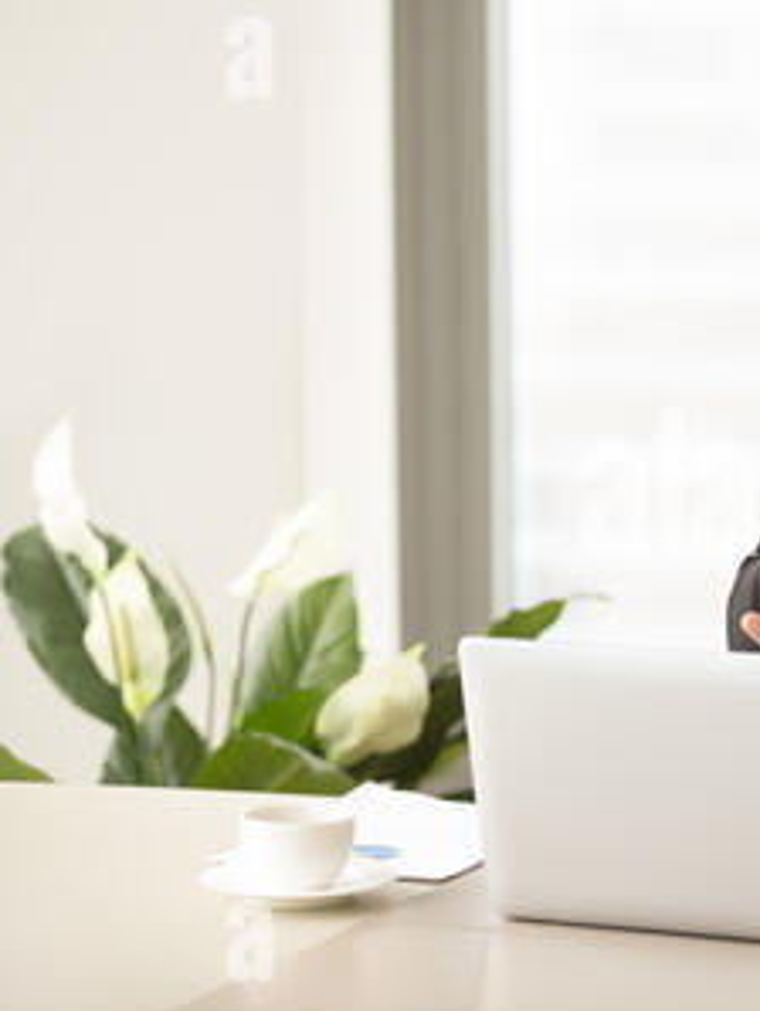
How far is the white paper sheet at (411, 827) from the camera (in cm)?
346.5
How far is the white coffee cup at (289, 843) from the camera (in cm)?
322.1
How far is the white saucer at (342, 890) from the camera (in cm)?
323.6
